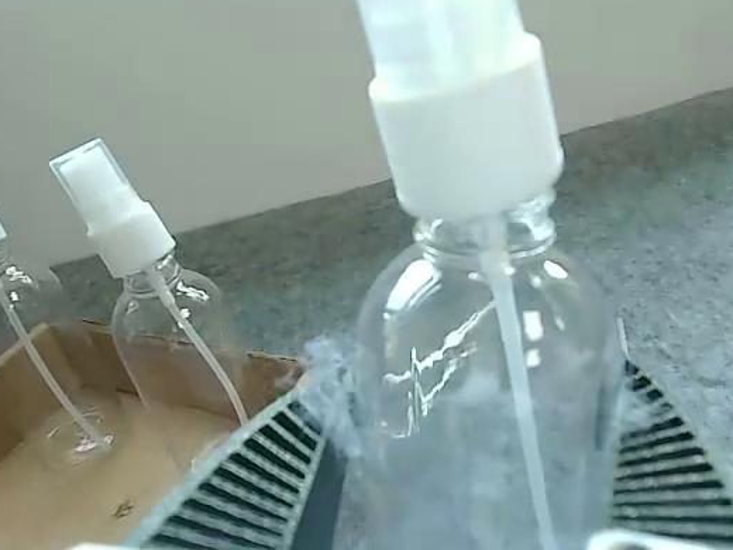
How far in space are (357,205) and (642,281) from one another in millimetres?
203

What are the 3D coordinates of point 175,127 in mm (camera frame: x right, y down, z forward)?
(-126, -98, 427)

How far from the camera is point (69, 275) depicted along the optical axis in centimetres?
43.6

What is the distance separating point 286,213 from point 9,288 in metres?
0.235

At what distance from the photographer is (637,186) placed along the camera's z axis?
423mm

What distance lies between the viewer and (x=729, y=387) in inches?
10.70

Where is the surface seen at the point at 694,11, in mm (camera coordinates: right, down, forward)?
(254, -204, 488)

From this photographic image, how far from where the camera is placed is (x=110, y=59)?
39.6 cm

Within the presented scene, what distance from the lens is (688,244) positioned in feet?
1.188

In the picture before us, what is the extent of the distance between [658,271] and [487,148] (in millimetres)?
309

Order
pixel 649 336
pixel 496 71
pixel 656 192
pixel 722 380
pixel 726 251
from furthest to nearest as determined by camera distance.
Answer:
pixel 656 192
pixel 726 251
pixel 649 336
pixel 722 380
pixel 496 71

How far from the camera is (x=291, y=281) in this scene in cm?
39.0

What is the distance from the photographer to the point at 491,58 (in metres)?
0.071

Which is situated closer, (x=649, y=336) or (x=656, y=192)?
(x=649, y=336)

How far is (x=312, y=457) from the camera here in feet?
0.344

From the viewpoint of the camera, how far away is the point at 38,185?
1.385 feet

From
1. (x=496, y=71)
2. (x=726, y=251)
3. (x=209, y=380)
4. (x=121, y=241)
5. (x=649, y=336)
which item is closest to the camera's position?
(x=496, y=71)

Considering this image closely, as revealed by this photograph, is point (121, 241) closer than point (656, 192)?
Yes

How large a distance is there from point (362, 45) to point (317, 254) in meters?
0.146

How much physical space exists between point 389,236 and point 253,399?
0.171m

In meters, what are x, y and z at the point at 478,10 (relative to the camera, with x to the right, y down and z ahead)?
(0.012, -0.029, 0.069)

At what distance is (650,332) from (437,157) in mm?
269

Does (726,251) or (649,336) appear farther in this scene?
(726,251)
